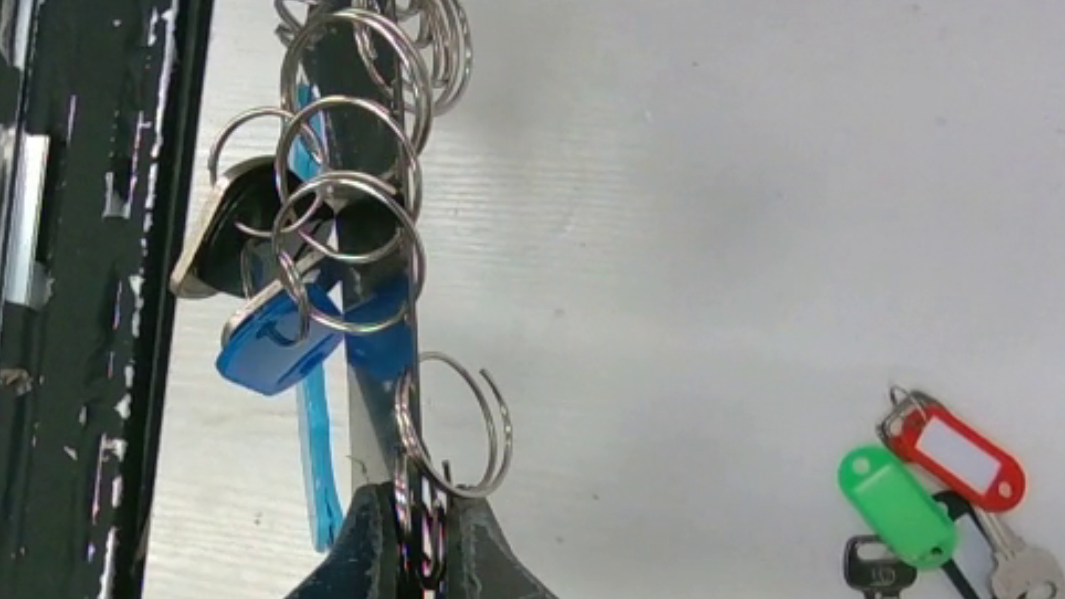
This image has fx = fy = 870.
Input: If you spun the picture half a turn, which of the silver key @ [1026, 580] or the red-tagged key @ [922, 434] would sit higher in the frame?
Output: The silver key
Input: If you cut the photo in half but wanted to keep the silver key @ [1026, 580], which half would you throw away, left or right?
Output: Left
